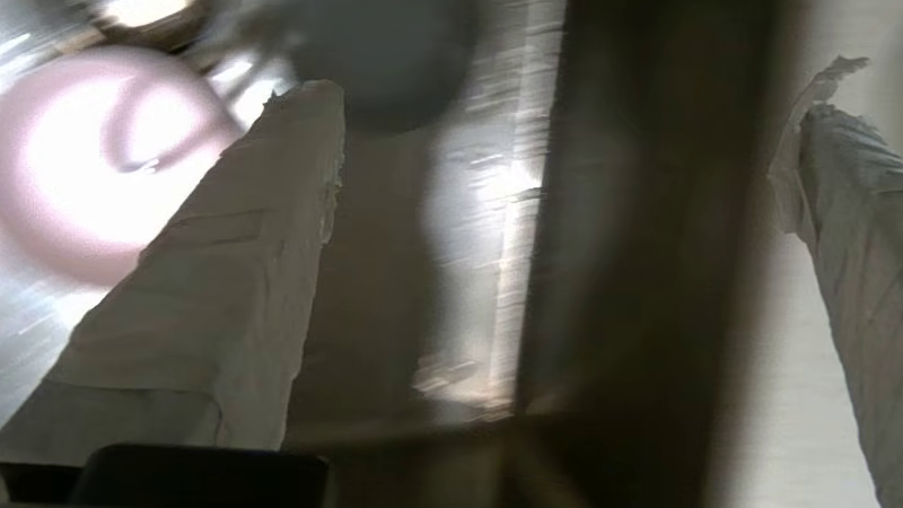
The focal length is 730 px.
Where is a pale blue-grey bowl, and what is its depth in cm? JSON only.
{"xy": [378, 17], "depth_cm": 40.8}
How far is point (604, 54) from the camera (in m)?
0.405
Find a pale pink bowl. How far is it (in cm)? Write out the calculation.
Location: (96, 158)
Edge pixels: (14, 246), (166, 56)
Size in pixels = √((166 - 14)² + (246 - 56)²) = 243 px
Real size ≈ 12.3 cm
Distance from the camera = focal length × real size / size in pixels = 730 × 12.3 / 243 = 37.0 cm
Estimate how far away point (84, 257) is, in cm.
37.4
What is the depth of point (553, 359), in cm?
45.2
